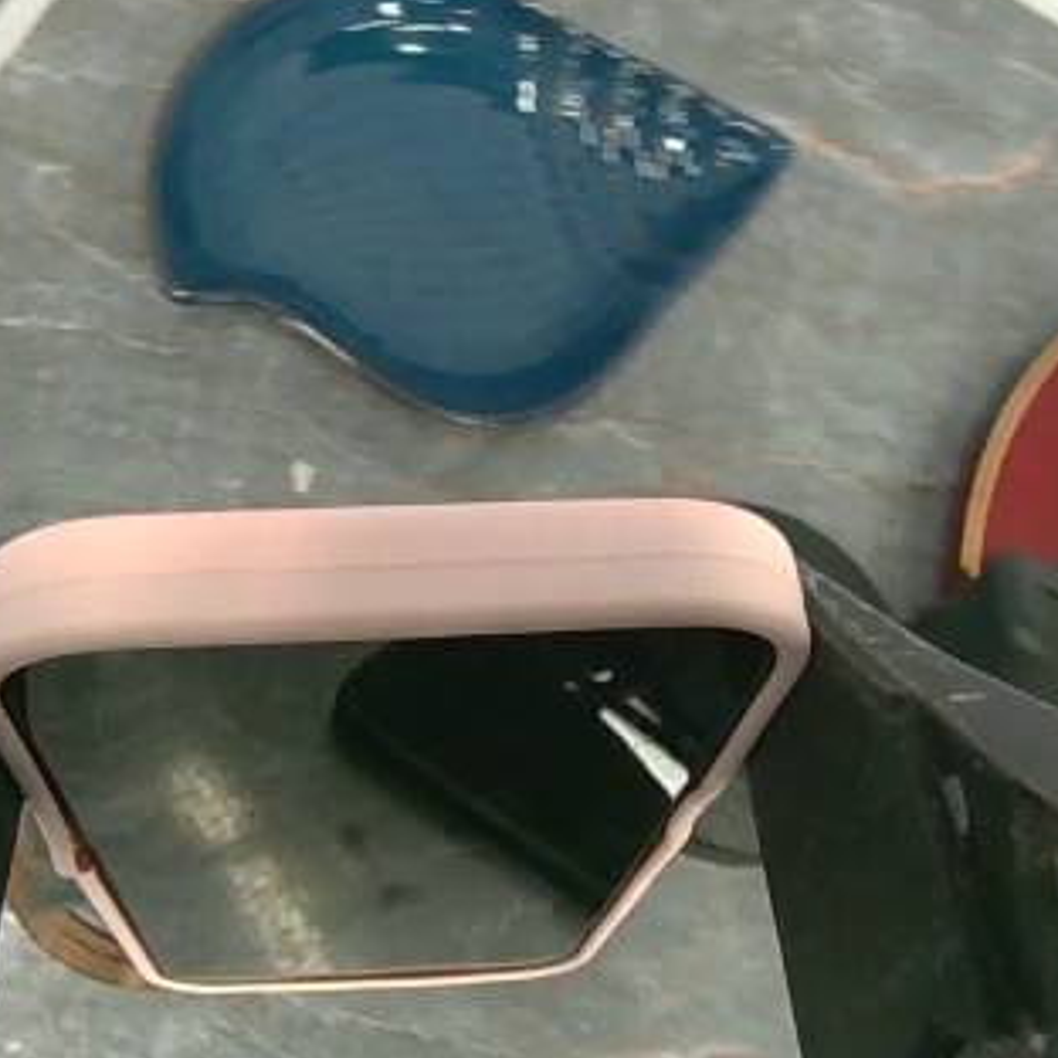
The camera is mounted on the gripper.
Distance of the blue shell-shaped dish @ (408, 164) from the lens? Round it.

Somewhere near 0.44 meters.

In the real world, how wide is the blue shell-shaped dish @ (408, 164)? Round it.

Best guess: 0.17 meters.

